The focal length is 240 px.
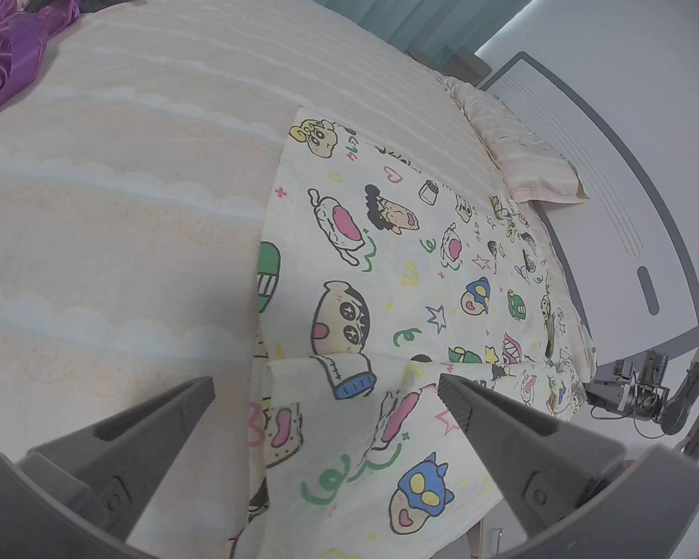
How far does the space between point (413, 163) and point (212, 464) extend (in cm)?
32.6

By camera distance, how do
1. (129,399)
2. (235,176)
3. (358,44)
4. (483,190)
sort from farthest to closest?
(358,44) > (483,190) > (235,176) > (129,399)

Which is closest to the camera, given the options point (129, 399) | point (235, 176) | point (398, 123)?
point (129, 399)

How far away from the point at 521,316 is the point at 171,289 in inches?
14.91

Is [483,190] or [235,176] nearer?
[235,176]

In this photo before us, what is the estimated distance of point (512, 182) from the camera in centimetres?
59.1

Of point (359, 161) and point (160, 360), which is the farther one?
point (359, 161)

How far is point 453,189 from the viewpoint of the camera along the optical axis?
317 mm

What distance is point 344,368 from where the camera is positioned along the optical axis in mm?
105

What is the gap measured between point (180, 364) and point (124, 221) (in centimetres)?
7.5

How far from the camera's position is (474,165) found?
1.519ft

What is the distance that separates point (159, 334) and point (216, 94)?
0.610 ft

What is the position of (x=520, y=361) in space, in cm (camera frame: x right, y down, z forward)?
(20.5, 9.9, 24.9)

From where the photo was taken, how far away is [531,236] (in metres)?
0.45

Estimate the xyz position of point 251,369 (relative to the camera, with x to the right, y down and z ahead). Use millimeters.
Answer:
(-44, 42, 101)

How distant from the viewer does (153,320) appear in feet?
0.27

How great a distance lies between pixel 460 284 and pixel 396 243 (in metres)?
0.09

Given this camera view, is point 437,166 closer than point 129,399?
No

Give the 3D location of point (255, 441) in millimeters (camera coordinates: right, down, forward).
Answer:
(-40, 72, 89)

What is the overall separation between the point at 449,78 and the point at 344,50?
27.11 inches

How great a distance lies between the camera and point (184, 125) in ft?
0.39

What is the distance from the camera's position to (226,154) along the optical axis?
0.430 ft

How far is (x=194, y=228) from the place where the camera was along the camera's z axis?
10.6 centimetres
